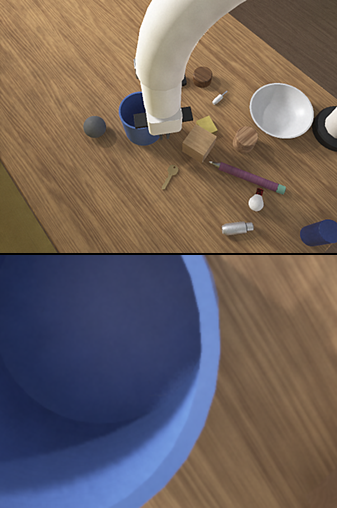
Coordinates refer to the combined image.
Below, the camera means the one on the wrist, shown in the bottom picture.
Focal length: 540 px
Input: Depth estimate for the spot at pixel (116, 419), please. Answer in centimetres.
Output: ~16.8 cm
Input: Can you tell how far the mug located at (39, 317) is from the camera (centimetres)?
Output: ~16.4 cm
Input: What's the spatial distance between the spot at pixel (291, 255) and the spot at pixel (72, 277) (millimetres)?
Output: ~67 mm
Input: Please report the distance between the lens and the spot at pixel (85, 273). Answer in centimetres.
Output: ~16.0 cm
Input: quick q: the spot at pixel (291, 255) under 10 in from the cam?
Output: Yes
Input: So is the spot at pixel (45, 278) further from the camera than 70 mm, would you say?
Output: Yes
